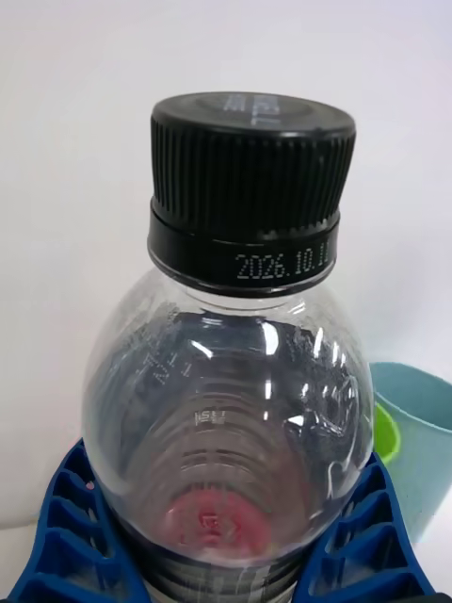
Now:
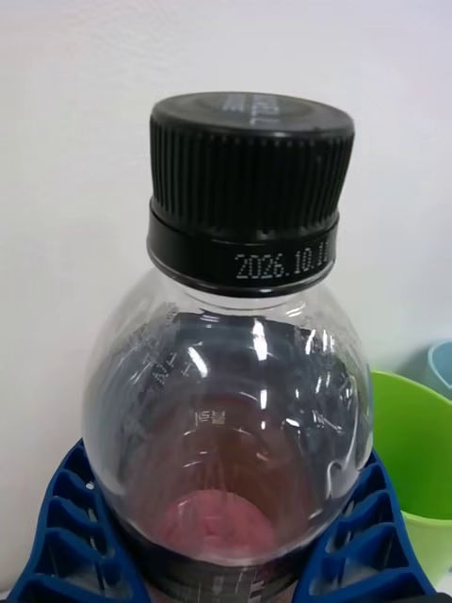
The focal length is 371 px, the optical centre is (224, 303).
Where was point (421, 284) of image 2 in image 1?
[358, 310]
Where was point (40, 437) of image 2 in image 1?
[53, 391]
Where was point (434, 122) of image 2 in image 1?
[365, 191]
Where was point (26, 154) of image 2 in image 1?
[87, 180]
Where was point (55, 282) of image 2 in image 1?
[89, 269]
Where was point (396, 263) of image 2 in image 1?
[339, 290]
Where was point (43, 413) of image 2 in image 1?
[60, 370]
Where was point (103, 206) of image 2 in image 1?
[131, 221]
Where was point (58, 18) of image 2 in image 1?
[124, 104]
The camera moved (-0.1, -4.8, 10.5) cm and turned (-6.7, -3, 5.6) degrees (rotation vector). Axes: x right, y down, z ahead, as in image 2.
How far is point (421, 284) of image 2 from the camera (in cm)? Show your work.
Same point in image 1: (358, 310)
Lens distortion: small
Without the rotation = (358, 310) rotated by (6.7, 3, -5.6) degrees = (379, 252)
Disparity in x = 379 − 421 = -42 px
Pixels from centre = 379 − 224 = 155 px
Depth = (focal length × move right − pixels from centre × move ahead) / disparity = (371 × (-0.1) − 155 × 10.5) / (-42) = (-37.1 − 1627.5) / (-42) = -1664.6 / (-42) = 39.6 cm
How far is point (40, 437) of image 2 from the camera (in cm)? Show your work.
Same point in image 1: (53, 391)
Lens distortion: small
Without the rotation = (53, 391) rotated by (6.7, 3, -5.6) degrees = (86, 359)
Disparity in y = 359 − 437 = -78 px
Pixels from centre = 359 − 303 = 56 px
Depth = (focal length × move down − pixels from centre × move ahead) / disparity = (371 × (-4.8) − 56 × 10.5) / (-78) = (-1780.8 − 588) / (-78) = -2368.8 / (-78) = 30.4 cm
